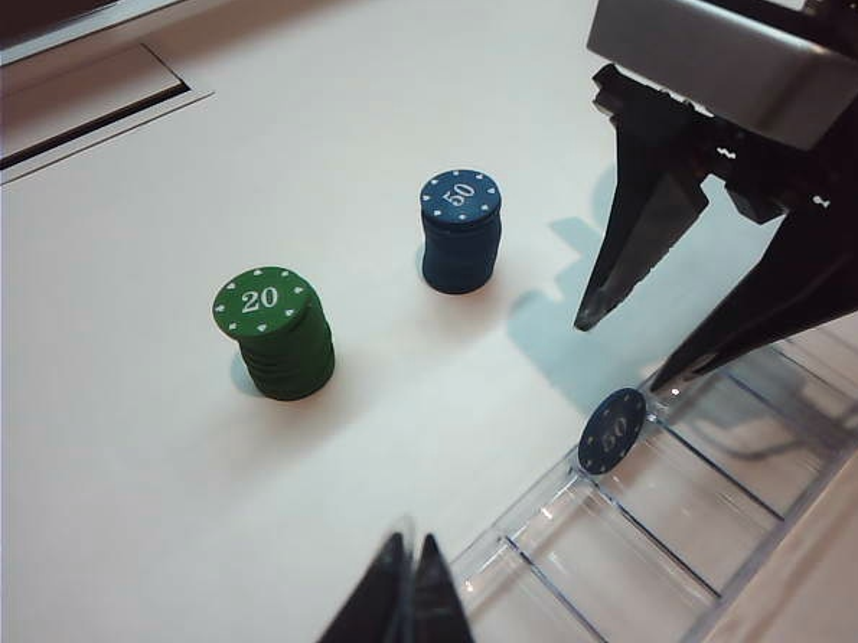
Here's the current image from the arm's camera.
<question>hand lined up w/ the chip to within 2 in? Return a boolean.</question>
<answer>false</answer>
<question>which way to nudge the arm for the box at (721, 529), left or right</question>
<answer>Right, no doubt.</answer>
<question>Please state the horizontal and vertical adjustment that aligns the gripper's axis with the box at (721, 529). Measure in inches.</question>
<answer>Shift 4.1 in to the right and 4.8 in down.</answer>
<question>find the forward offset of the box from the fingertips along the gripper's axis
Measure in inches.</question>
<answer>4.5 in from the fingertips.</answer>
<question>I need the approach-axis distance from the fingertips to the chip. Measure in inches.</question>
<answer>Close to 5.3 in.</answer>
